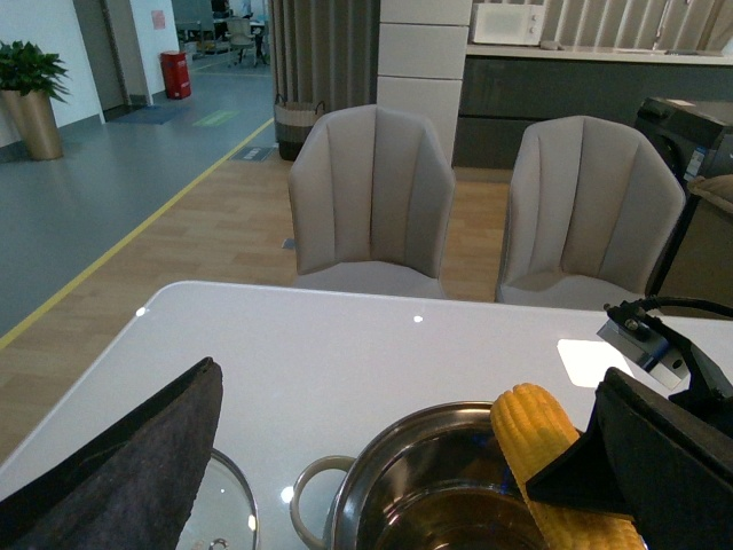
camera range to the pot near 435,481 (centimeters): 38.8
